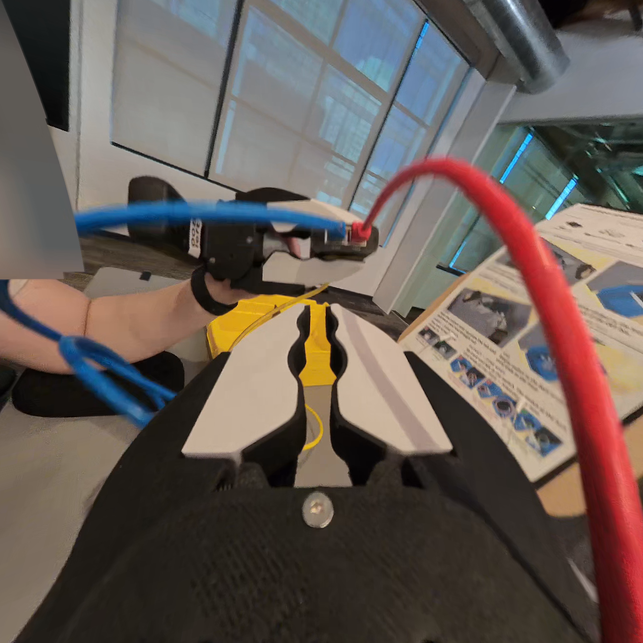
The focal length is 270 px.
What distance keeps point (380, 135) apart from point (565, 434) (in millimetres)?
3388

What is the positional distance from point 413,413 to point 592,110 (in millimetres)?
3537

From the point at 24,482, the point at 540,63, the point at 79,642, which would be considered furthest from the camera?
the point at 540,63

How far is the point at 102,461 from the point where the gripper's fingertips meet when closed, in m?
0.337

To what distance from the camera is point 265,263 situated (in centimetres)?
24.3

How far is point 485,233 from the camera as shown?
168.76 inches

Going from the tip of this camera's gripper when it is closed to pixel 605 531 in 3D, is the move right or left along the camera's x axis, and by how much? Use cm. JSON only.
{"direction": "right", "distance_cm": 4.2}

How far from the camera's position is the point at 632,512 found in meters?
0.037

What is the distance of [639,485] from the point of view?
1.028 ft

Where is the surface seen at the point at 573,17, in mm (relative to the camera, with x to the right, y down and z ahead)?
(2249, -2716, 2410)

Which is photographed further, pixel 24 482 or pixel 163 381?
pixel 163 381

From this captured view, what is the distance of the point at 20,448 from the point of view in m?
0.288

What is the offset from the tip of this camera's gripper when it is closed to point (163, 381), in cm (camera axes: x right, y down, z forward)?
(-23.8, 9.7, 26.3)

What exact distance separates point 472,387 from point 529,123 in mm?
3564

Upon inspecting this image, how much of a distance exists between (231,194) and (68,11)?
1.762m

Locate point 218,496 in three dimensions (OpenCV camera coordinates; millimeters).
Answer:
(-20, 34, 52)

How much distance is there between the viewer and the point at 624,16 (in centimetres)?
212.4

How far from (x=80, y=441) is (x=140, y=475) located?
367 mm

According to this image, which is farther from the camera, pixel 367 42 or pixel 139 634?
pixel 367 42

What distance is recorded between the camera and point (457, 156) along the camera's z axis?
3.096 meters

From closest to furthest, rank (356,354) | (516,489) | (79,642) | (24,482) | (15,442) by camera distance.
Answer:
(79,642) < (516,489) < (356,354) < (24,482) < (15,442)

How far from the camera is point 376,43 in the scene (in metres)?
2.476

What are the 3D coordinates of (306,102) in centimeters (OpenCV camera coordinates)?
(-14.0, -205.0, 252.7)

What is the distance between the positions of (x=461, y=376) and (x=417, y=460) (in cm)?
43.0

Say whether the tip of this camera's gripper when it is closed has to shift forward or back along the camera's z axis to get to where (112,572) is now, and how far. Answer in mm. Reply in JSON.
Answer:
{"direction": "back", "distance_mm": 102}

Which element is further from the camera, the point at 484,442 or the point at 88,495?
the point at 88,495

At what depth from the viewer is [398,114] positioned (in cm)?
287.3
